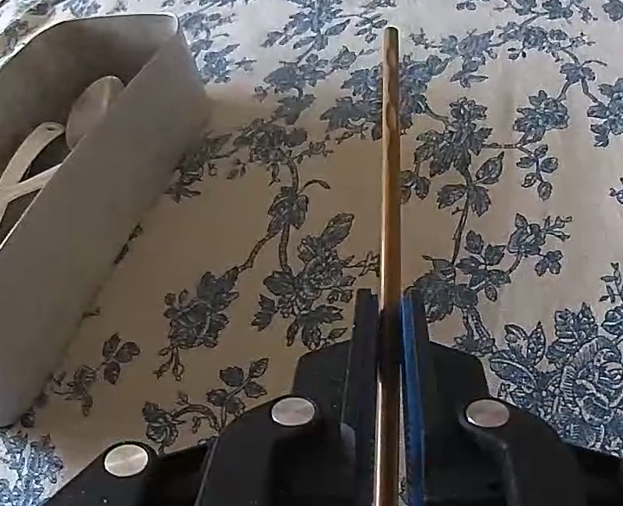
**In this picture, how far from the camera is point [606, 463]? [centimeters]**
7.2 cm

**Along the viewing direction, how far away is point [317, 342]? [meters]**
0.186 m

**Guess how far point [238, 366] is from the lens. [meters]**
0.186 m

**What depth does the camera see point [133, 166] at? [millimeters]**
226 mm

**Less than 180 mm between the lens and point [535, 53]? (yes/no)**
No

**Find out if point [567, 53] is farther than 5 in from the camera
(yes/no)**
Yes

